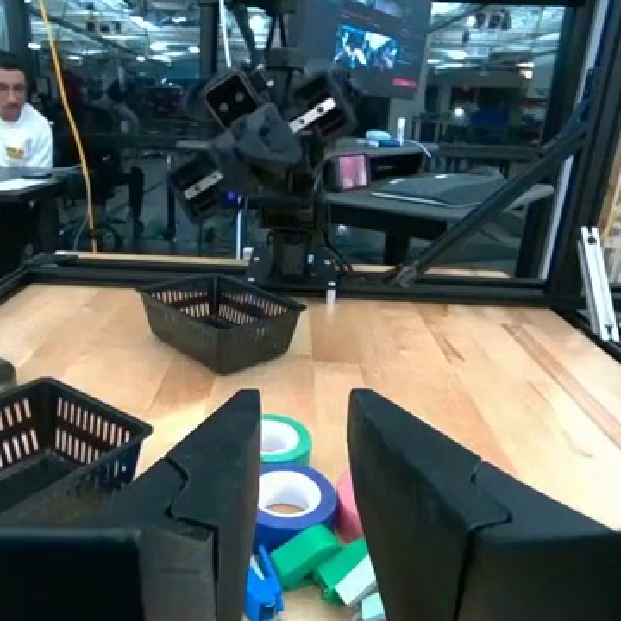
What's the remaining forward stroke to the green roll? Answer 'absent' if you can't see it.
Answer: 24.6cm
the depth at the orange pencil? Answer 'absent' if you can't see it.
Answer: absent
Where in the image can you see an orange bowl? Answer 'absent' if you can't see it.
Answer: absent
